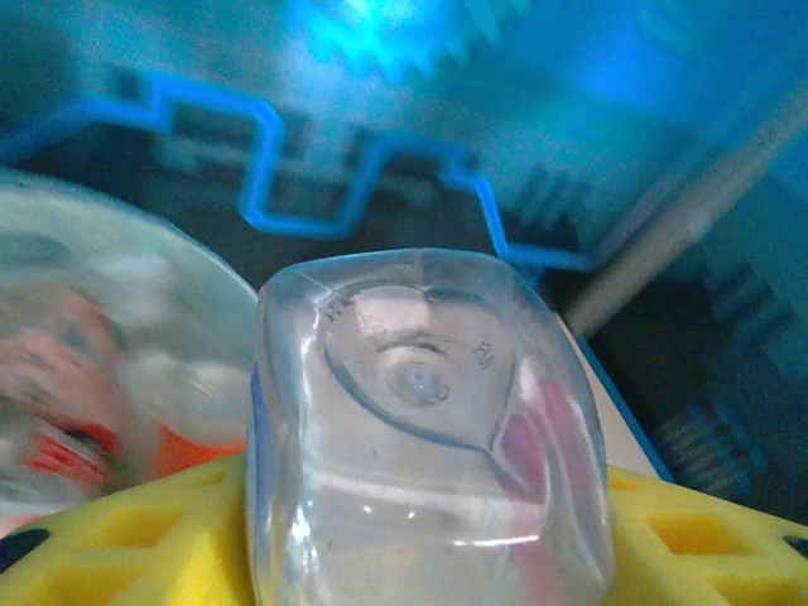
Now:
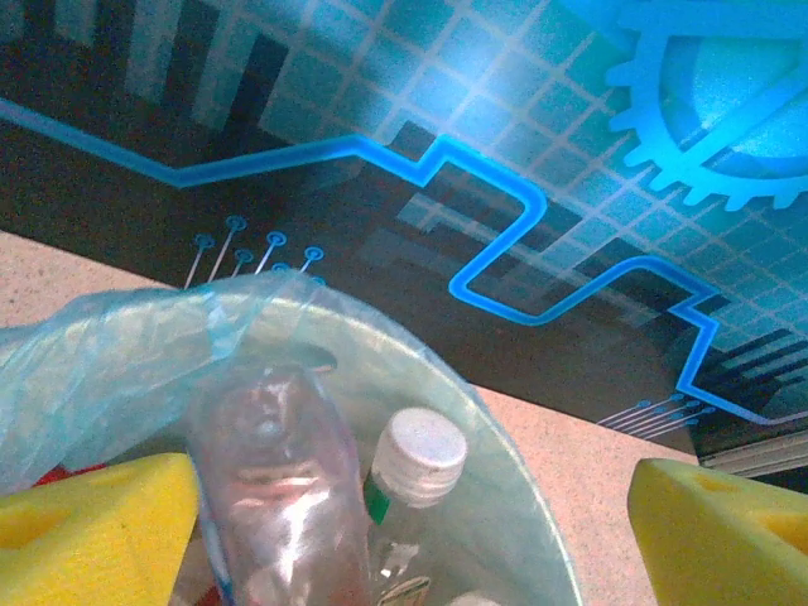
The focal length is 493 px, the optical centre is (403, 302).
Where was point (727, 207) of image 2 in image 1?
[423, 73]
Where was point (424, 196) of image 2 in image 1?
[174, 140]
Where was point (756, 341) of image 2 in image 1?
[530, 188]
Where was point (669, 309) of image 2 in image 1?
[439, 181]
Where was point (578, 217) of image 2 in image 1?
[311, 118]
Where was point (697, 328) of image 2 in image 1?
[474, 192]
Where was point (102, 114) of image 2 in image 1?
out of view
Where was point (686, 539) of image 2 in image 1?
on the gripper
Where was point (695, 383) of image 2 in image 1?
[510, 247]
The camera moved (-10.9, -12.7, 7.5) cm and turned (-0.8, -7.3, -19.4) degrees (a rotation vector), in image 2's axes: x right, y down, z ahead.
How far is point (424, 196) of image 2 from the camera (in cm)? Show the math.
In image 1: (174, 140)
Lens distortion: small
Corrected for the turn = (174, 140) rotated by (0.8, 7.3, 19.4) degrees = (308, 85)
Parallax in x = 308 - 424 = -116 px
Pixels from centre = 308 - 403 = -95 px
Depth = (focal length * move right - pixels from centre * move ahead) / parallax = (493 * (-10.9) - (-95) * 7.5) / (-116) = (-5373.7 - (-712.5)) / (-116) = -4661.2 / (-116) = 40.2 cm
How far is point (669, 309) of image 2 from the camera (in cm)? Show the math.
In image 1: (439, 181)
Lens distortion: small
Corrected for the turn = (439, 181) rotated by (0.8, 7.3, 19.4) degrees = (543, 201)
Parallax in x = 543 - 669 = -126 px
Pixels from centre = 543 - 403 = 140 px
Depth = (focal length * move right - pixels from centre * move ahead) / parallax = (493 * (-10.9) - 140 * 7.5) / (-126) = (-5373.7 - 1050) / (-126) = -6423.7 / (-126) = 51.0 cm
